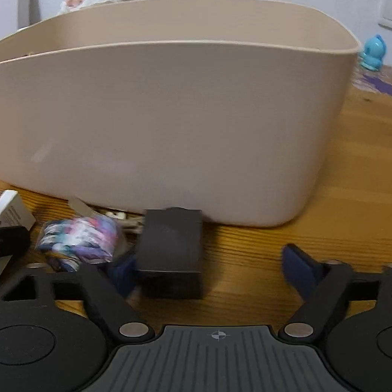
The dark box at pixel x=171, y=251 — depth? Answer in cm. Answer in JSON. -> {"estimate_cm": 12.8}
How about the dark box at pixel x=171, y=251, does it exceed 1.4 cm across? Answer in JSON. -> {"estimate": true}
Which sits further from the lens, the beige tub at pixel x=160, y=130 or the worktop at pixel x=388, y=183? Answer in JSON. -> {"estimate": "worktop"}
Distance between the worktop at pixel x=388, y=183 and the beige tub at pixel x=160, y=130 please
Answer in cm. Answer in JSON. -> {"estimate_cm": 19.7}
